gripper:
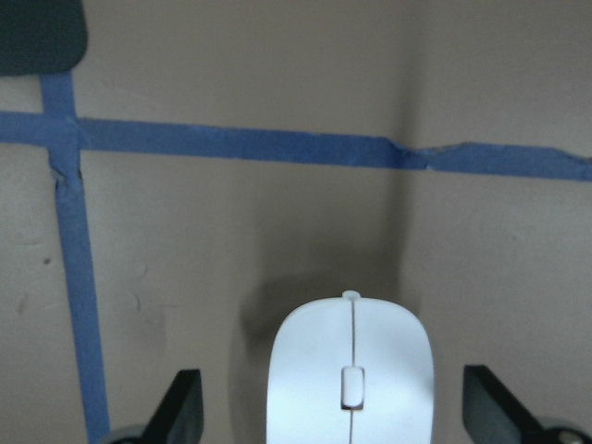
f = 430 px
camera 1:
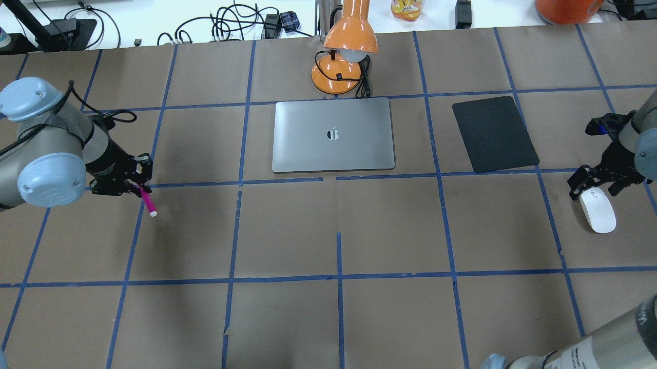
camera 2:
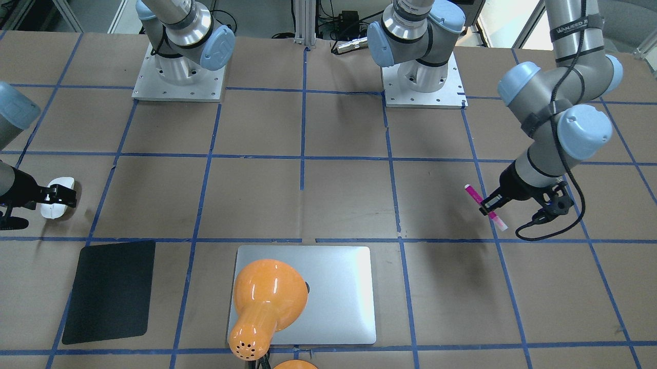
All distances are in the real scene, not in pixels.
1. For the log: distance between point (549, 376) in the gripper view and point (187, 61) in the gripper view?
about 174 mm
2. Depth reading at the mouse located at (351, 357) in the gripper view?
about 138 mm
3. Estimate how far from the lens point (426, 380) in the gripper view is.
about 142 mm
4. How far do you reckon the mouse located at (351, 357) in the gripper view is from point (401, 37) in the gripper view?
about 100 mm
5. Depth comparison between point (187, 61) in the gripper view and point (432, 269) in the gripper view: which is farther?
point (432, 269) in the gripper view
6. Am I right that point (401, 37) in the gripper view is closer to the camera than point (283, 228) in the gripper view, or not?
yes
